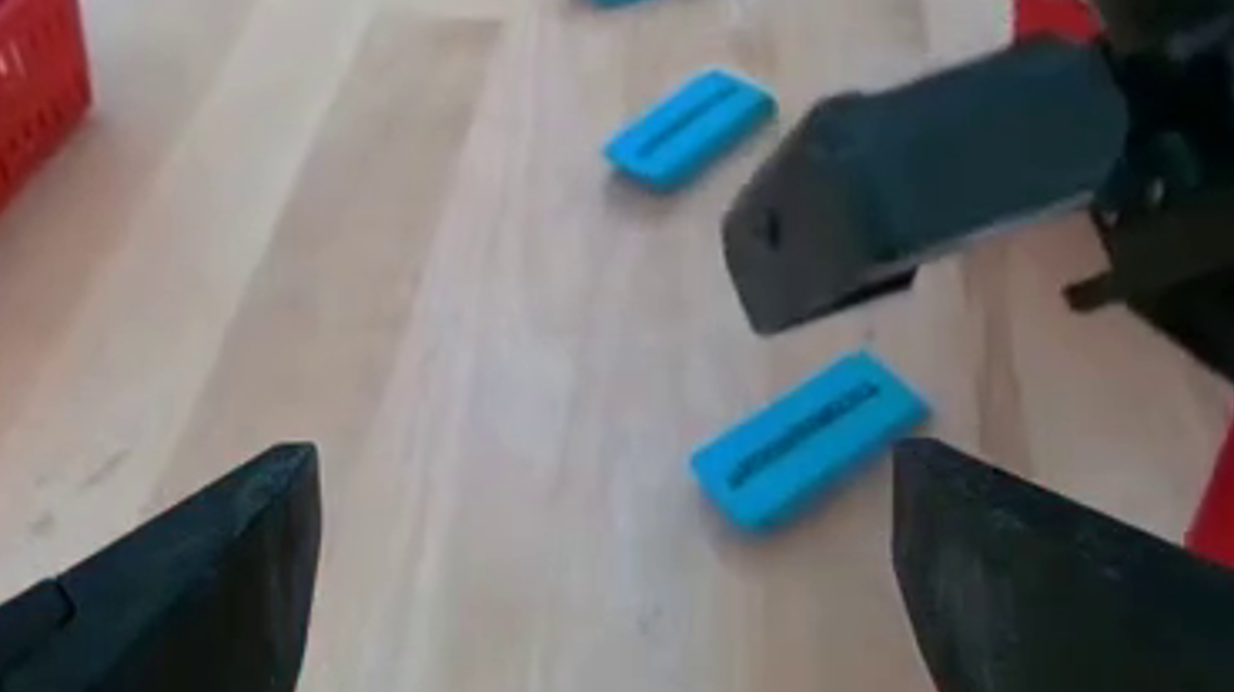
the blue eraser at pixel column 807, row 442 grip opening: 21 millimetres
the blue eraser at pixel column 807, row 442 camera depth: 232 millimetres
